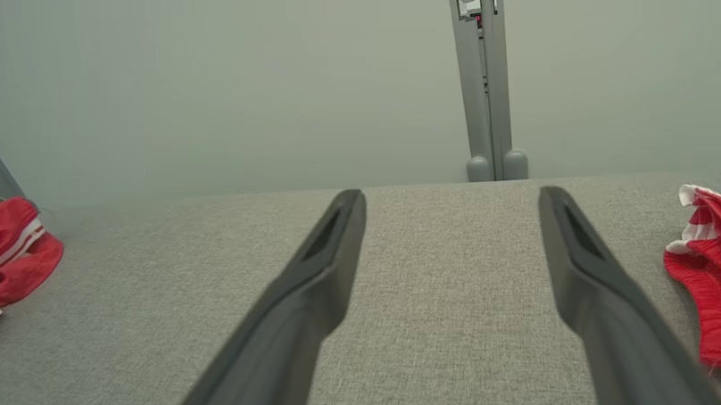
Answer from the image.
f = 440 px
Next: depth of the spot at pixel x=53, y=353 minus depth of the spot at pixel x=679, y=318.
1. 15.9 cm
2. 35.5 cm
3. 10.7 cm
4. 23.8 cm
-> 3
Range to the spot at pixel x=237, y=360?
1. 11.7 cm
2. 4.4 cm
3. 19.3 cm
4. 7.2 cm
-> 4
Identify the one closer to the camera: the spot at pixel x=479, y=381 or the spot at pixel x=368, y=109.
1. the spot at pixel x=479, y=381
2. the spot at pixel x=368, y=109
-> 1
If I drew a straight line from the spot at pixel x=368, y=109 to the spot at pixel x=679, y=318, how long would it be?
1. 50.7 cm
2. 235.6 cm
3. 109.3 cm
-> 1
